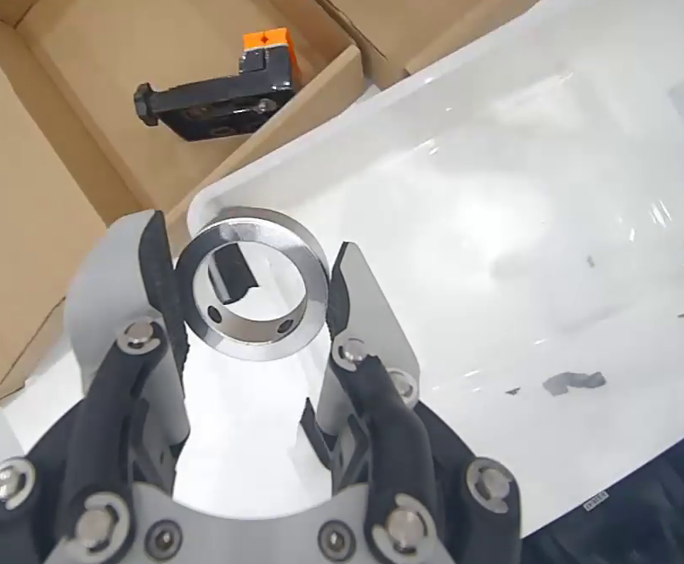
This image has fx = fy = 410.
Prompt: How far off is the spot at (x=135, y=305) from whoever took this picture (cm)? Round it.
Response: 8

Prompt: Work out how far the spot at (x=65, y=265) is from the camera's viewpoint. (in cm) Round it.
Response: 29

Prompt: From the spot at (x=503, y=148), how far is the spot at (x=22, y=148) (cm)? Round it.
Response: 38

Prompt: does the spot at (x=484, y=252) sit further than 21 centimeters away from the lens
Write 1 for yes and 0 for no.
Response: 1

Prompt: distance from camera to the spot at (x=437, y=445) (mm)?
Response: 87

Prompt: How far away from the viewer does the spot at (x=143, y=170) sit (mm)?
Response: 332

